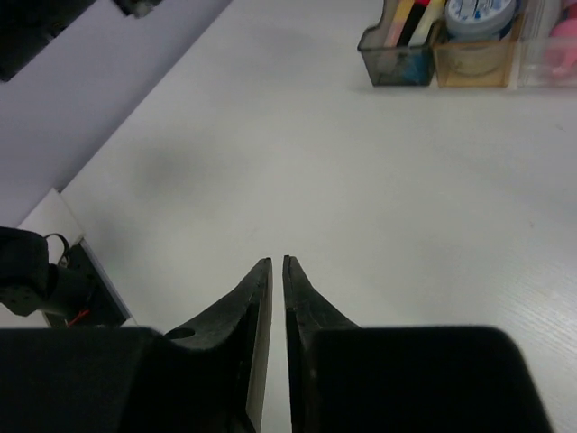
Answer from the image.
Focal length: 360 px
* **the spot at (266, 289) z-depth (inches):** 4.2
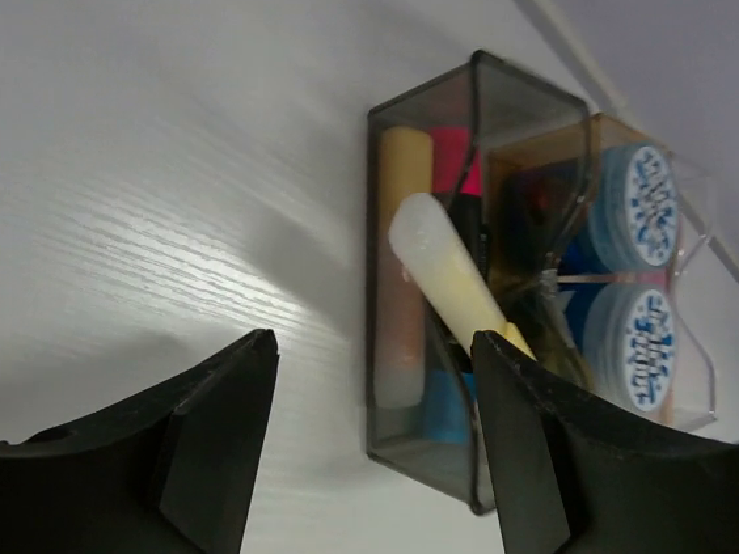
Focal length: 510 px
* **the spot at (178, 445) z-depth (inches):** 3.2
